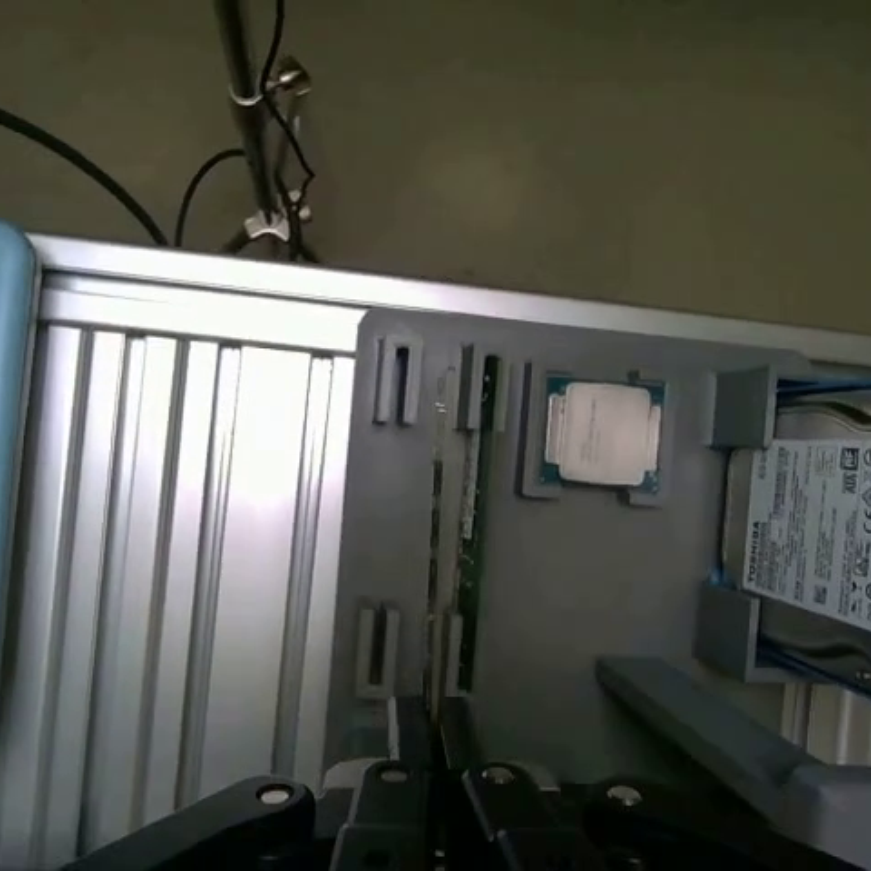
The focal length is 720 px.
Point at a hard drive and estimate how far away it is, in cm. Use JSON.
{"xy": [837, 521], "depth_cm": 24.5}
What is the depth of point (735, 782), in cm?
21.1
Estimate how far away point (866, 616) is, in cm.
23.0
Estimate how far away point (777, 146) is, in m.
1.263
